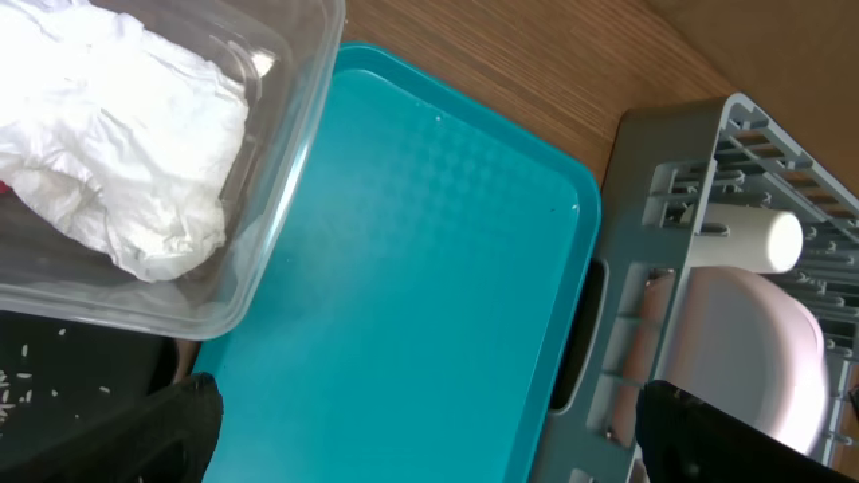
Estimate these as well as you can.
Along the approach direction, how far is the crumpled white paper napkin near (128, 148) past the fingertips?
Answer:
16.0 centimeters
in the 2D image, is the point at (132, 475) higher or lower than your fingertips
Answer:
lower
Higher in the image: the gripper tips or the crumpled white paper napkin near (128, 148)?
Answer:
the crumpled white paper napkin near (128, 148)
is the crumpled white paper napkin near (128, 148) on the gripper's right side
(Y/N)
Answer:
N
